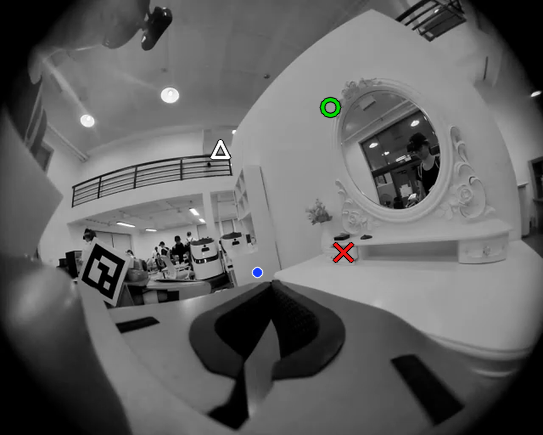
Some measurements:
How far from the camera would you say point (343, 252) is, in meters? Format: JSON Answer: {"estimate_m": 0.51}
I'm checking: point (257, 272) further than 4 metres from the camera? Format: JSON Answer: {"estimate": false}
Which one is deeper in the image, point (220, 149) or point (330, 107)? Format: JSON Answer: {"estimate": "point (220, 149)"}
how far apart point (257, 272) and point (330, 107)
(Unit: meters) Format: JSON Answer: {"estimate_m": 1.71}
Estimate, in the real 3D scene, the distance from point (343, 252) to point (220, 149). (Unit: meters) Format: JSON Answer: {"estimate_m": 4.90}
